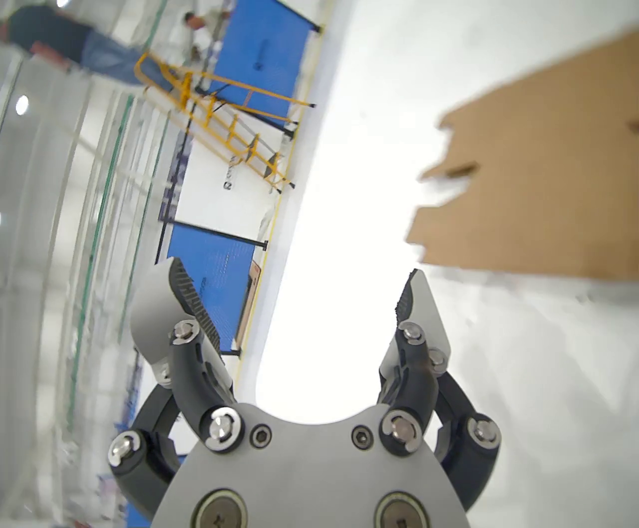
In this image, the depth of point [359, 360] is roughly 10.2 inches.
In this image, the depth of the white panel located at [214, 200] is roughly 100.7 inches.
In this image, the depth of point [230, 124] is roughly 98.5 inches.
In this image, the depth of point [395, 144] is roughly 11.2 inches.
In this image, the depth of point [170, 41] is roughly 192.9 inches.
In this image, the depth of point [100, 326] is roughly 202.0 inches.
